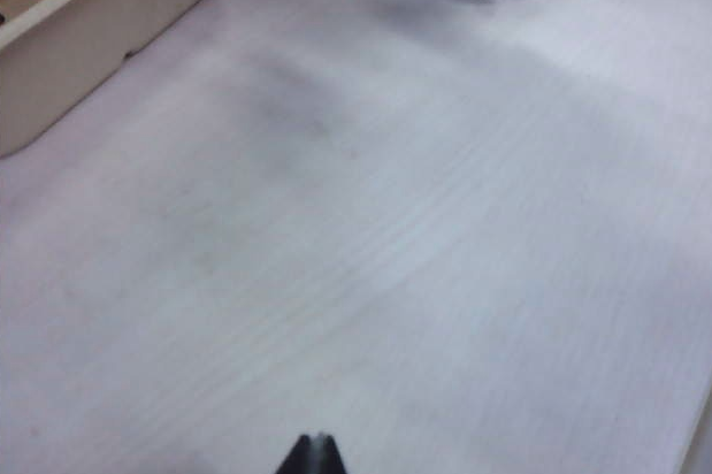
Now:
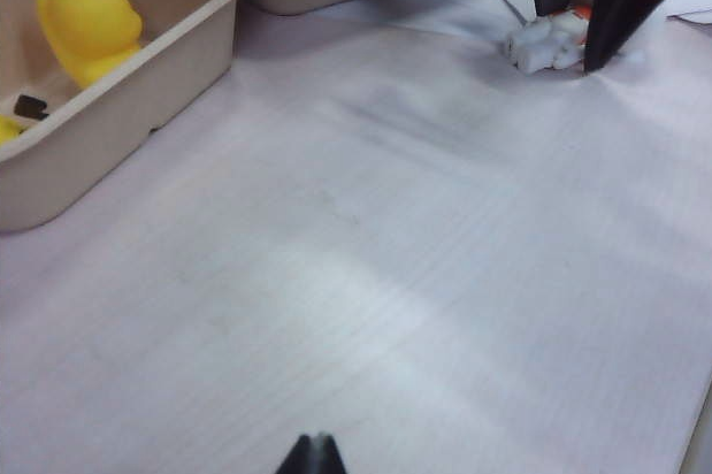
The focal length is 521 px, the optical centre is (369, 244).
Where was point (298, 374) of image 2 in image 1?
[290, 315]
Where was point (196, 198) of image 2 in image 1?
[177, 128]
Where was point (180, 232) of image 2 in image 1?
[160, 165]
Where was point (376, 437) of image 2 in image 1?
[375, 381]
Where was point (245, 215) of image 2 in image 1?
[231, 147]
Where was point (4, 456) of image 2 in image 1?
out of view
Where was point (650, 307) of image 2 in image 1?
[672, 244]
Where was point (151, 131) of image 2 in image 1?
[126, 56]
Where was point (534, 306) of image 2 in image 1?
[546, 243]
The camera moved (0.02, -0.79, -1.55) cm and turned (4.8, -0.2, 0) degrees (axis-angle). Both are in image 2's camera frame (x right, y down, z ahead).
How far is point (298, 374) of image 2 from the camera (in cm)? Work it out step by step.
In image 1: (290, 315)
Lens distortion: small
Corrected for the turn = (290, 315) rotated by (-4.8, 0.2, 0) degrees = (291, 360)
Disparity in y = 360 - 374 = -14 px
Pixels from centre = 360 - 244 = 116 px
Depth = (focal length · move down - pixels from centre · move ahead) / disparity = (521 · (-0.79) - 116 · (-1.55)) / (-14) = (-411.59 - (-179.8)) / (-14) = -231.79 / (-14) = 16.6 cm
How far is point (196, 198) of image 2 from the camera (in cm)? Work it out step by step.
In image 1: (177, 128)
Lens distortion: small
Corrected for the turn = (177, 128) rotated by (-4.8, 0.2, 0) degrees = (182, 173)
Disparity in y = 173 - 198 = -25 px
Pixels from centre = 173 - 244 = -71 px
Depth = (focal length · move down - pixels from centre · move ahead) / disparity = (521 · (-0.79) - (-71) · (-1.55)) / (-25) = (-411.59 - 110.05) / (-25) = -521.64 / (-25) = 20.9 cm
